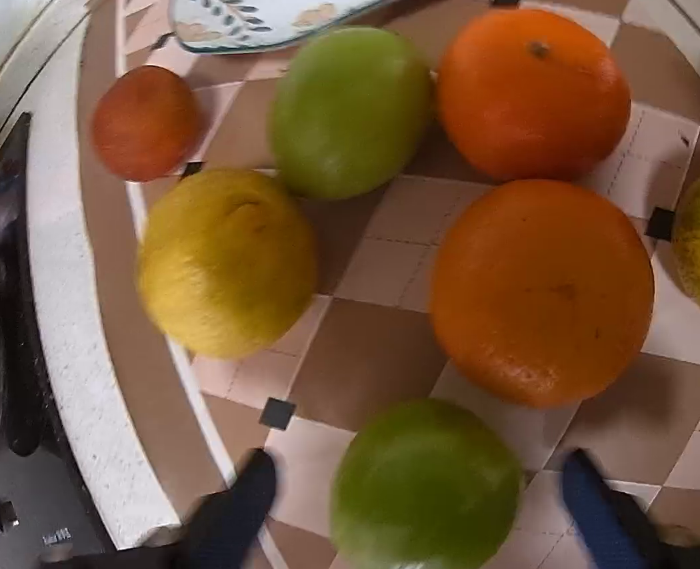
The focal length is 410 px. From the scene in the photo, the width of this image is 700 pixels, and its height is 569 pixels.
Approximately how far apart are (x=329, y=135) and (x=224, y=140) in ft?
0.30

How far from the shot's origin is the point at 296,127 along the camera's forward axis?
0.362 feet

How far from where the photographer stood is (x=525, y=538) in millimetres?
118

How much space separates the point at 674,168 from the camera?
11.3 centimetres

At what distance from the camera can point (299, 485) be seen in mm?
150

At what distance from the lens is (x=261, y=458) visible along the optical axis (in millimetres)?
100

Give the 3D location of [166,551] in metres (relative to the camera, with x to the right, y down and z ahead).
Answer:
(-0.039, 0.050, 0.063)

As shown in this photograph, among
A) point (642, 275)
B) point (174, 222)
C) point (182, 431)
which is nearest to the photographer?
point (642, 275)

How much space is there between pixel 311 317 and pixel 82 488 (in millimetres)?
209

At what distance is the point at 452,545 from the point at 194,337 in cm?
9.0

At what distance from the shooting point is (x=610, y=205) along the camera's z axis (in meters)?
0.09

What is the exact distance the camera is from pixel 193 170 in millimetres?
184

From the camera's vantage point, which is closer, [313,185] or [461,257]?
[461,257]

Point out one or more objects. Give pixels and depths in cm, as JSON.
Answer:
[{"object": "checkered tablecloth", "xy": [361, 353], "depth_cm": 14.6}, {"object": "green fruit", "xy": [425, 493], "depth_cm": 9.0}, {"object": "small reddish fruit", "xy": [145, 123], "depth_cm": 14.8}]

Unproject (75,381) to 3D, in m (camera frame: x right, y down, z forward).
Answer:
(-0.175, 0.052, 0.208)

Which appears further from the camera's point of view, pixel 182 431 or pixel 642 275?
pixel 182 431

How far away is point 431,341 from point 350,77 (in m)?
0.09

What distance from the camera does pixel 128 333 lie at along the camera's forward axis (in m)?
0.19
